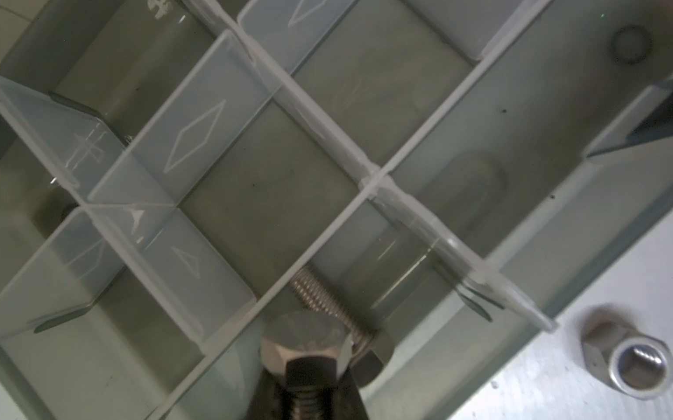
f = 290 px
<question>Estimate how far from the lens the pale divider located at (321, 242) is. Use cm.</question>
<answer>8.5cm</answer>
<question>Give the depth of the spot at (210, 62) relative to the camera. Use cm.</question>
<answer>8.9cm</answer>
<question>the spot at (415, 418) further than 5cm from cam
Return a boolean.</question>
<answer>true</answer>
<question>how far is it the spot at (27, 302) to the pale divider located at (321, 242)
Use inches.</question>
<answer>4.6in</answer>
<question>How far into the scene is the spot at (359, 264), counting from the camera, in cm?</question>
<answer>14.0cm</answer>
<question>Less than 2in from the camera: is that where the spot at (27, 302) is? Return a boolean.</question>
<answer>false</answer>
